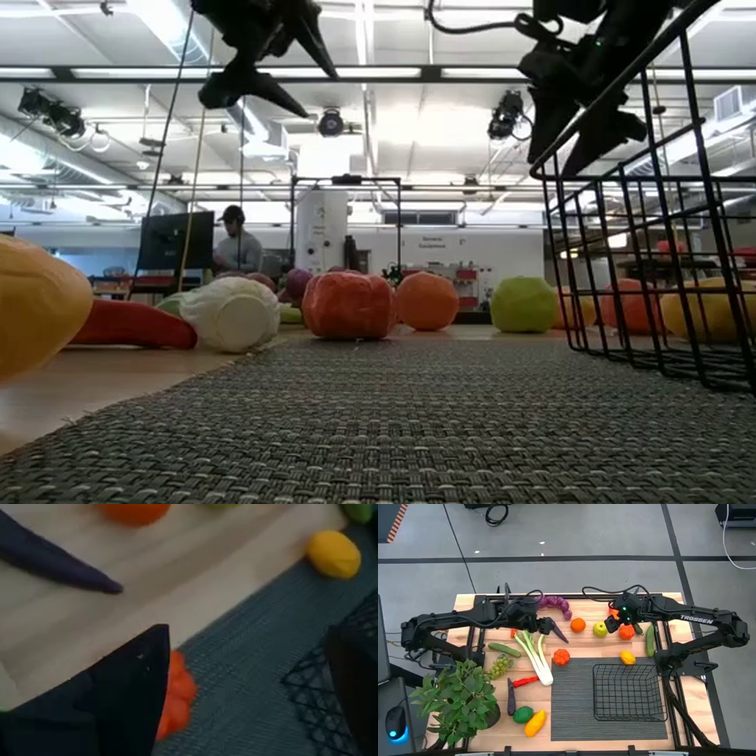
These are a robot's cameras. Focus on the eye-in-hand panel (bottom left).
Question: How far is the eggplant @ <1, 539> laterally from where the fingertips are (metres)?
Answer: Left 0.170 m.

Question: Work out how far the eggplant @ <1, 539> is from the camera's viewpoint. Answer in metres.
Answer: 0.267 m.

